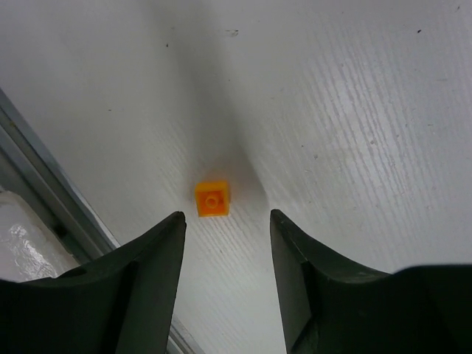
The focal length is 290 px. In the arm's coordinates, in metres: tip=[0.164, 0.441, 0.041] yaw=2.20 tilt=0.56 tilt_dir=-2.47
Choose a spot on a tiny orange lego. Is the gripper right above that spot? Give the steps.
Tiny orange lego: at (212, 198)
Where the gripper would land: (227, 214)
Gap right in the image ≈ -0.007 m
Gap up in the image ≈ 0.010 m
Image right, in the arm's axes = (cos(yaw), sin(yaw)) = (cos(2.20), sin(2.20)) = (-0.589, 0.808)
Image up, in the arm's axes = (-sin(yaw), cos(yaw)) = (-0.808, -0.589)
Move = gap right × image right + gap up × image up = -0.007 × (-0.589, 0.808) + 0.010 × (-0.808, -0.589) = (-0.004, -0.012) m
New position = tip + move = (0.164, 0.441) + (-0.004, -0.012) = (0.160, 0.429) m
Distance to move = √((-0.004)² + (-0.012)²) = 0.013 m
Lined up (within 0.02 m)? 0.013 < 0.02, so yes
